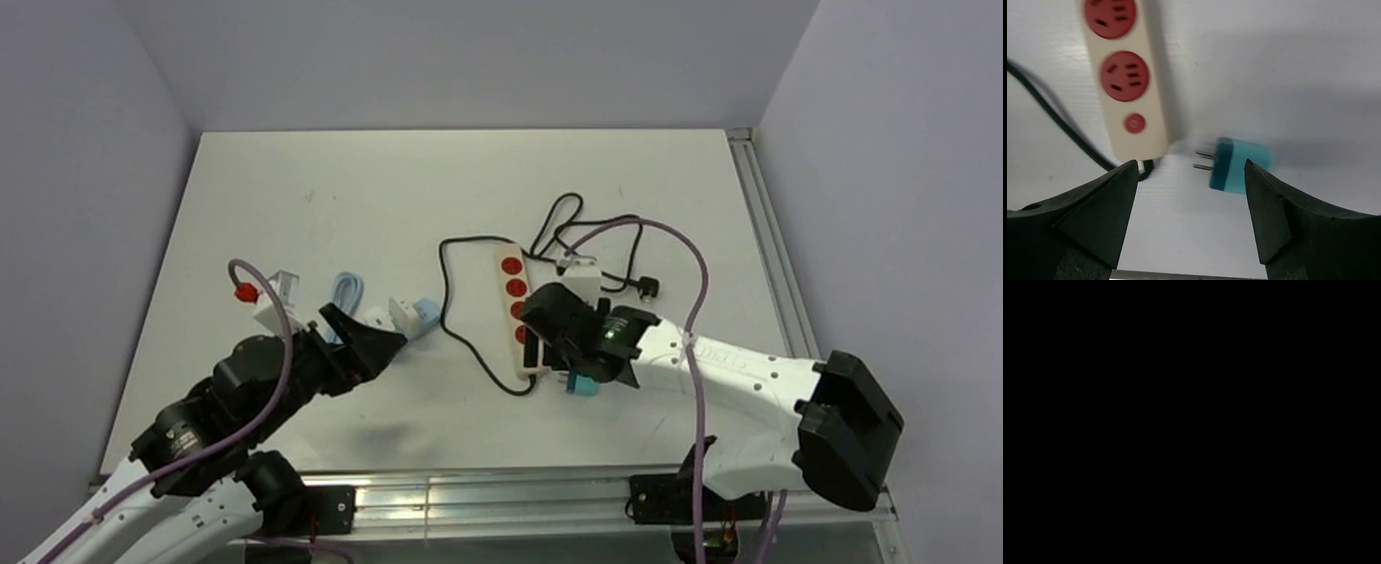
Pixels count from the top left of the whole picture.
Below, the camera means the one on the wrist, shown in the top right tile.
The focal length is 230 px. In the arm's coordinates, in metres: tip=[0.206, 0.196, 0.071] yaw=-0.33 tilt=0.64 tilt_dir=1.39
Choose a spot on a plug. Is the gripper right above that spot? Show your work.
Plug: pixel (1240, 166)
Where the gripper would land: (1201, 142)
Gap right in the image ≈ 0.034 m
Gap up in the image ≈ -0.013 m
Image right, in the arm's axes = (cos(yaw), sin(yaw)) = (cos(-0.33), sin(-0.33)) = (0.946, -0.324)
Image up, in the arm's axes = (-sin(yaw), cos(yaw)) = (0.324, 0.946)
Move = gap right · image right + gap up · image up = 0.034 · (0.946, -0.324) + (-0.013) · (0.324, 0.946) = (0.028, -0.023) m
New position = tip + move = (0.206, 0.196) + (0.028, -0.023) = (0.234, 0.173) m
Distance to move = √(0.028² + (-0.023)²) = 0.036 m
Lined up (within 0.02 m)? 0.036 ≥ 0.02, so no
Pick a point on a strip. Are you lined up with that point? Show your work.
Strip: pixel (1127, 76)
Where the gripper would land: (1201, 142)
Gap right in the image ≈ -0.051 m
Gap up in the image ≈ 0.057 m
Image right, in the arm's axes = (cos(yaw), sin(yaw)) = (cos(-0.33), sin(-0.33)) = (0.946, -0.324)
Image up, in the arm's axes = (-sin(yaw), cos(yaw)) = (0.324, 0.946)
Move = gap right · image right + gap up · image up = -0.051 · (0.946, -0.324) + 0.057 · (0.324, 0.946) = (-0.030, 0.070) m
New position = tip + move = (0.206, 0.196) + (-0.030, 0.070) = (0.176, 0.266) m
Distance to move = √((-0.030)² + 0.070²) = 0.076 m
Lined up (within 0.02 m)? 0.076 ≥ 0.02, so no
